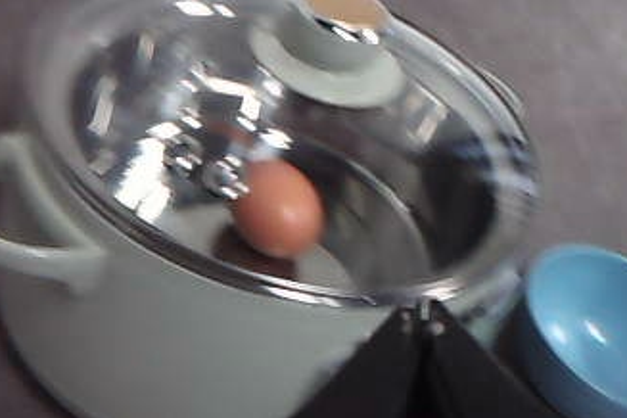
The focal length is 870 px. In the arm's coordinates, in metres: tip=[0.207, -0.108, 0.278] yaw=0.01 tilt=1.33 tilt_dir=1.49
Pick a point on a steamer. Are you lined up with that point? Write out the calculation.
Steamer: pixel (158, 326)
Spot straight below the gripper: below the picture
Offset right in the picture ~ -0.045 m
Offset up in the picture ~ 0.137 m
Picture right, in the arm's axes = (cos(yaw), sin(yaw)) = (cos(0.01), sin(0.01)) = (1.000, 0.010)
Picture up, in the arm's axes = (-sin(yaw), cos(yaw)) = (-0.010, 1.000)
Move = offset right * picture right + offset up * picture up = -0.045 * (1.000, 0.010) + 0.137 * (-0.010, 1.000) = (-0.046, 0.137) m
Goal = tip + move = (0.207, -0.108) + (-0.046, 0.137) = (0.161, 0.029) m
Length of the move = sqrt((-0.046)**2 + 0.137**2) = 0.145 m
Lined up (within 0.02 m)? 0.145 >= 0.02, so no
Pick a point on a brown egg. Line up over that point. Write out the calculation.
Brown egg: pixel (280, 208)
Spot straight below the gripper: below the picture
Offset right in the picture ~ -0.008 m
Offset up in the picture ~ 0.249 m
Picture right, in the arm's axes = (cos(yaw), sin(yaw)) = (cos(0.01), sin(0.01)) = (1.000, 0.010)
Picture up, in the arm's axes = (-sin(yaw), cos(yaw)) = (-0.010, 1.000)
Move = offset right * picture right + offset up * picture up = -0.008 * (1.000, 0.010) + 0.249 * (-0.010, 1.000) = (-0.010, 0.249) m
Goal = tip + move = (0.207, -0.108) + (-0.010, 0.249) = (0.197, 0.141) m
Length of the move = sqrt((-0.010)**2 + 0.249**2) = 0.249 m
Lined up already (within 0.02 m)? 0.249 >= 0.02, so no
